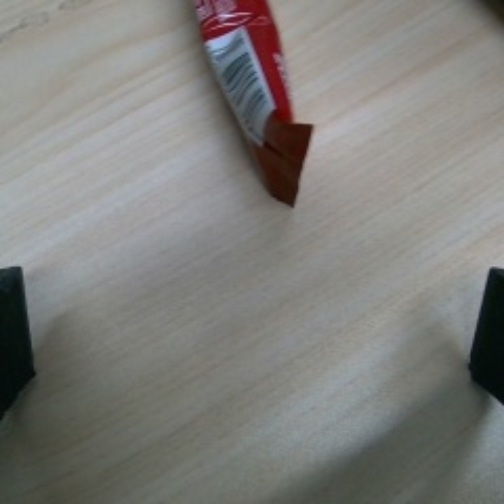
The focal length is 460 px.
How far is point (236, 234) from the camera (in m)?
0.107
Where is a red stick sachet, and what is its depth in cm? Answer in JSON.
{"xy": [238, 32], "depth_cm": 10.8}
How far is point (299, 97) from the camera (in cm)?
12.2
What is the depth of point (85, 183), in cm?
11.3
